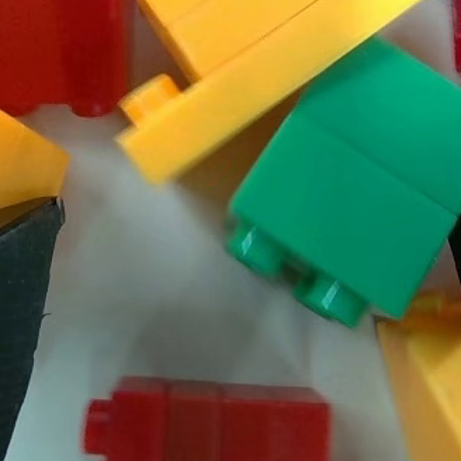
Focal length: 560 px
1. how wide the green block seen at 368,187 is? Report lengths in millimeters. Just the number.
32
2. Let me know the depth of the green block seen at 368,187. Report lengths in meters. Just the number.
0.089
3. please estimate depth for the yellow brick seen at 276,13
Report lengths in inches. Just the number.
3.5
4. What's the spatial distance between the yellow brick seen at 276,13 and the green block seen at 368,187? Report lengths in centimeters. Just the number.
3.2
